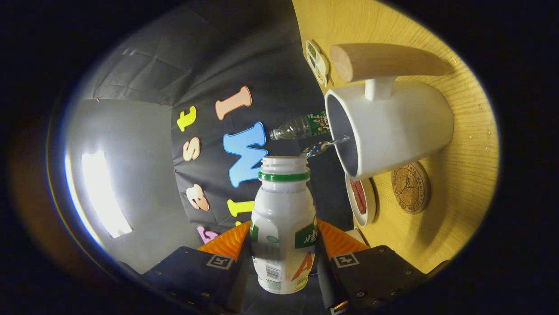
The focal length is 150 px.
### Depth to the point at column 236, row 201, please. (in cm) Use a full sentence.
The camera is separated from the point at column 236, row 201 by 85.2 centimetres.

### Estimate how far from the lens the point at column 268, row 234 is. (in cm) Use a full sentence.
The point at column 268, row 234 lies at roughly 8.8 centimetres from the camera.

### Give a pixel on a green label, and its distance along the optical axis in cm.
column 318, row 124, 33.6 centimetres

